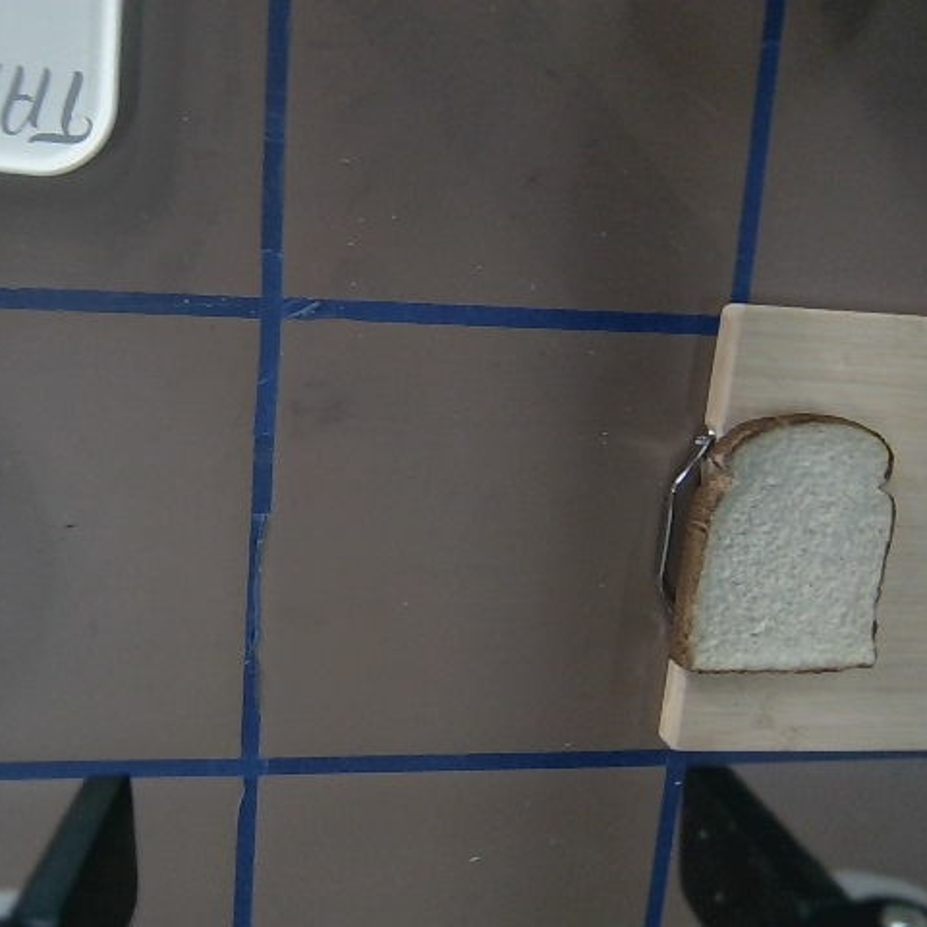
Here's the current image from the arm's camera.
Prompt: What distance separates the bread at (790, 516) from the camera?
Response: 450 millimetres.

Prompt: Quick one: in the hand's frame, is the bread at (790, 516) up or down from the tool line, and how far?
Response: Up 5 millimetres.

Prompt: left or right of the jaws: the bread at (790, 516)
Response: Right.

